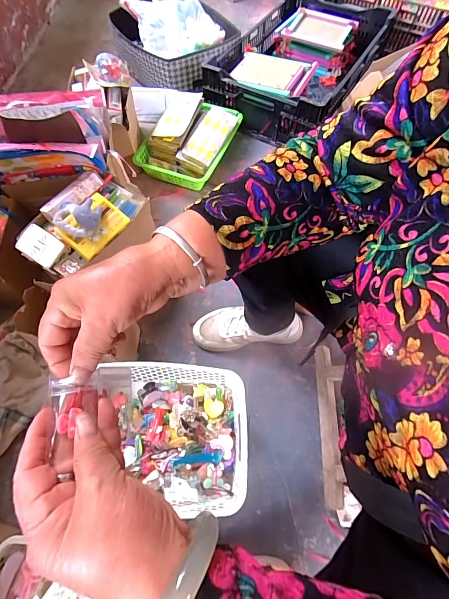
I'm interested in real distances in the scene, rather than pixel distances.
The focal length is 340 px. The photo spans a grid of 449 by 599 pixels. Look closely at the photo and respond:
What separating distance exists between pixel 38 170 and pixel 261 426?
27.92 inches

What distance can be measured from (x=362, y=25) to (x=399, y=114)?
131.0cm

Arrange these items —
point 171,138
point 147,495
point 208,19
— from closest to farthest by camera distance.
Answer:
point 147,495 < point 171,138 < point 208,19

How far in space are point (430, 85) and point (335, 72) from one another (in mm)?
1221

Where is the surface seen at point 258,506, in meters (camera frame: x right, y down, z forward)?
(0.059, 0.367, 0.688)

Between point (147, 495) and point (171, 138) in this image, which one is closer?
point (147, 495)

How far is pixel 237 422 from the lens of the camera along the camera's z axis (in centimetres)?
57.1

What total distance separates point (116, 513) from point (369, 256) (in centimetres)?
24.8

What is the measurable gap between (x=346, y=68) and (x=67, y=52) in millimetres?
1223

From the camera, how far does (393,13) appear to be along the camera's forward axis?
3.353 feet

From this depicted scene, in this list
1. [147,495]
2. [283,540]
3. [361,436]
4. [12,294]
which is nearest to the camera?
[147,495]

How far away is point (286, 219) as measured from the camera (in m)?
0.295

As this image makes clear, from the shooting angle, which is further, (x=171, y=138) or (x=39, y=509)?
(x=171, y=138)

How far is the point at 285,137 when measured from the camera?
1.019m

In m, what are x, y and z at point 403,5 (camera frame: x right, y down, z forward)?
(0.613, -1.016, 1.033)

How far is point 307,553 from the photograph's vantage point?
0.661 meters

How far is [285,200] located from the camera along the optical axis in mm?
290

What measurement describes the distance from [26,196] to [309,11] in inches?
47.26

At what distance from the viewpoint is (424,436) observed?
22.8 cm

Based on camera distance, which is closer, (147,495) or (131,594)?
(131,594)

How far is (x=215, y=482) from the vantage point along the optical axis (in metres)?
0.565

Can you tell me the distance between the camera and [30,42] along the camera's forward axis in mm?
1311

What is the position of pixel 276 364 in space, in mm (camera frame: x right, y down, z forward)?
(113, 131, 783)
